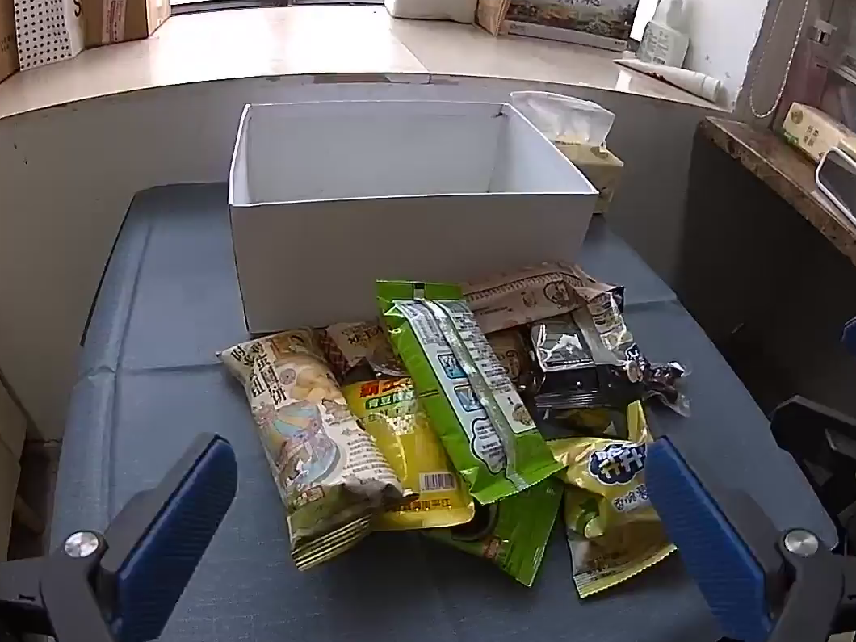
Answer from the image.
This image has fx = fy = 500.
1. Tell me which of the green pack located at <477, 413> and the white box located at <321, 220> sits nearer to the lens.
green pack
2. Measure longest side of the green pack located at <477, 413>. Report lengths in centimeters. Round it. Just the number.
15
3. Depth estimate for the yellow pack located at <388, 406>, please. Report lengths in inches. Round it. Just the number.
13
